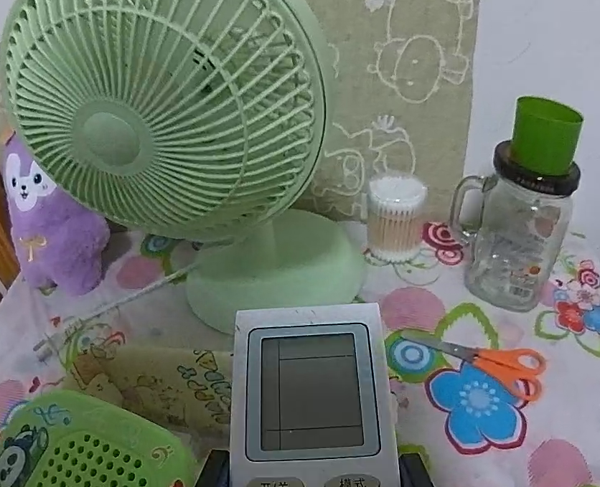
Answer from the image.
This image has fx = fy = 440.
**Question:** Next: the surface at (368,465) or the surface at (443,145), which is closer to the camera? Tell me briefly.
**Answer:** The surface at (368,465) is closer.

**Question:** Measure how far the surface at (181,457) and the surface at (30,130) are from each other. Tell me briefly.
**Answer:** Estimated: 24.6 centimeters.

**Question:** What distance is the surface at (181,457) from the camera at? Tell me briefly.
**Answer:** Maybe 11.9 centimeters.

